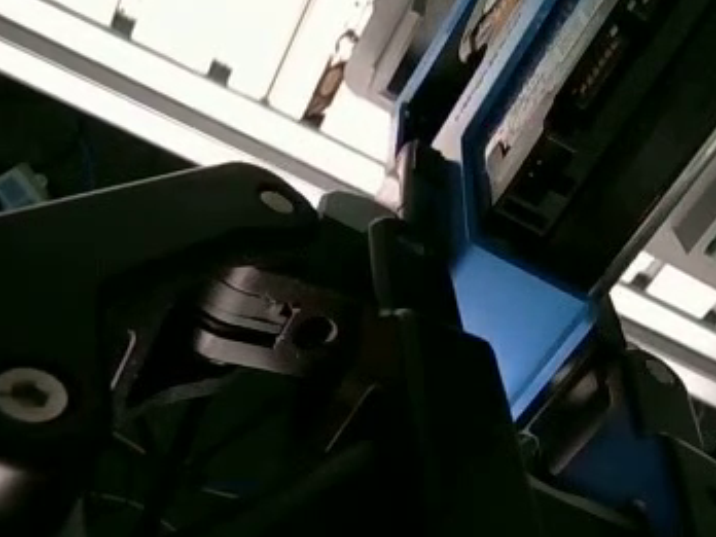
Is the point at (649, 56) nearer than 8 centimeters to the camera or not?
No.
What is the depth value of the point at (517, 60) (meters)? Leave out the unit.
0.150
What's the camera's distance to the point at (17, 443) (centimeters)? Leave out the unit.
6.6
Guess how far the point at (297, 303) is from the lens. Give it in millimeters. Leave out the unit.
110
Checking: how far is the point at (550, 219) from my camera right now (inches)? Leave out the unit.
5.1
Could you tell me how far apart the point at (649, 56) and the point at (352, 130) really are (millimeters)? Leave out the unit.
221
